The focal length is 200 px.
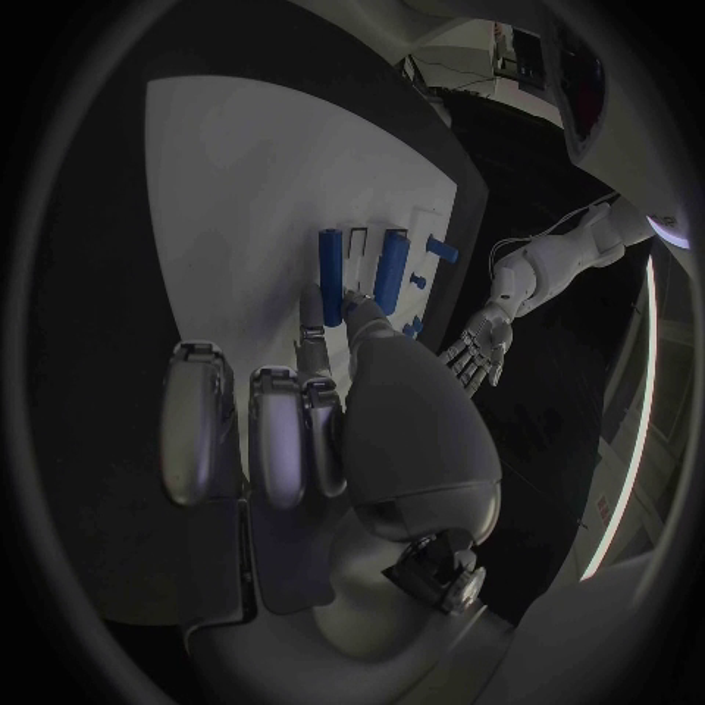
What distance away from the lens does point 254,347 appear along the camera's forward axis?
12.6 cm

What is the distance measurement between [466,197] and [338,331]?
0.387 metres

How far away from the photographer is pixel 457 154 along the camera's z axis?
0.230 metres

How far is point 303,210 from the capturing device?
4.32 inches

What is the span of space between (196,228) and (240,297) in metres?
0.041

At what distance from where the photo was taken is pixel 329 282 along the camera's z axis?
0.130 m

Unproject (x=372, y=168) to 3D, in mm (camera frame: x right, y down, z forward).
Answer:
(19, -117, 131)

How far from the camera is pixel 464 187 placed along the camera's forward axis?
0.303 metres

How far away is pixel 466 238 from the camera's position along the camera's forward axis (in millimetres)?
449

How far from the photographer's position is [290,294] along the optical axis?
0.431 feet

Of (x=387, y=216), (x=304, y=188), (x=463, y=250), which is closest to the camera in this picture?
(x=304, y=188)

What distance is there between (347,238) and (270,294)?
0.063 m

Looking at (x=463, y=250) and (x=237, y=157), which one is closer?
(x=237, y=157)

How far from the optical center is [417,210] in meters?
0.201

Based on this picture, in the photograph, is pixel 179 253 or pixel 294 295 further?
pixel 294 295

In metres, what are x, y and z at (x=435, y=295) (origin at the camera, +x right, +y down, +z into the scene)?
(0.196, -0.101, 0.412)

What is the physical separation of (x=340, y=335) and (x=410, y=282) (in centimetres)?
12.9

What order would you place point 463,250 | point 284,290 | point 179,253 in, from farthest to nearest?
1. point 463,250
2. point 284,290
3. point 179,253

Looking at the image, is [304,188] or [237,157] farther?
[304,188]

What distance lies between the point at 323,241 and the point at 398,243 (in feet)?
0.235

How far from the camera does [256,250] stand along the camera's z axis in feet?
0.325

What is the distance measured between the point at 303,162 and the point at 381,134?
0.078 m

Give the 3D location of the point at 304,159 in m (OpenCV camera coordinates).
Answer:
(-0.025, -0.090, 0.094)
